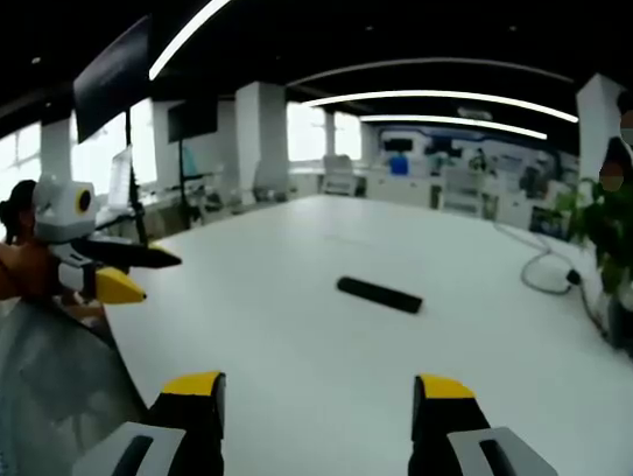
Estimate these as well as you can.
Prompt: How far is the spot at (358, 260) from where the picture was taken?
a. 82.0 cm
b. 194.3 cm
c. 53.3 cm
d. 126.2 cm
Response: c. 53.3 cm

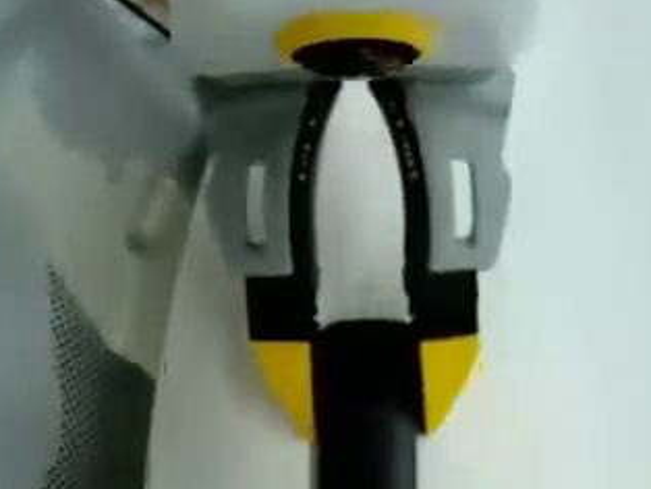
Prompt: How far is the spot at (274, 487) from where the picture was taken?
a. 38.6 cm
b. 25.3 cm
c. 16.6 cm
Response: c. 16.6 cm

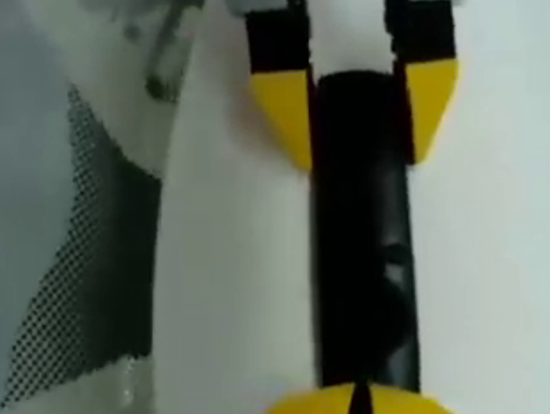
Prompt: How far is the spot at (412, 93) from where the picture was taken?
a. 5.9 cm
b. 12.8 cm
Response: b. 12.8 cm

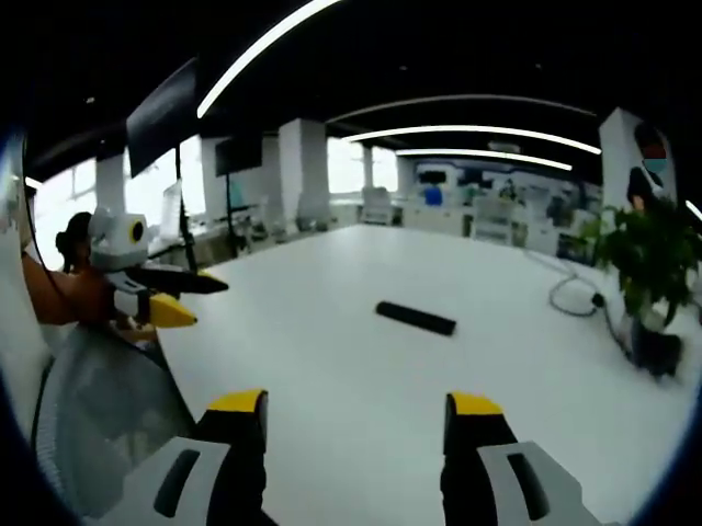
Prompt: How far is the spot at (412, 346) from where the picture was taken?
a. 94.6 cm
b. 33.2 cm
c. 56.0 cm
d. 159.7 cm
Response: b. 33.2 cm

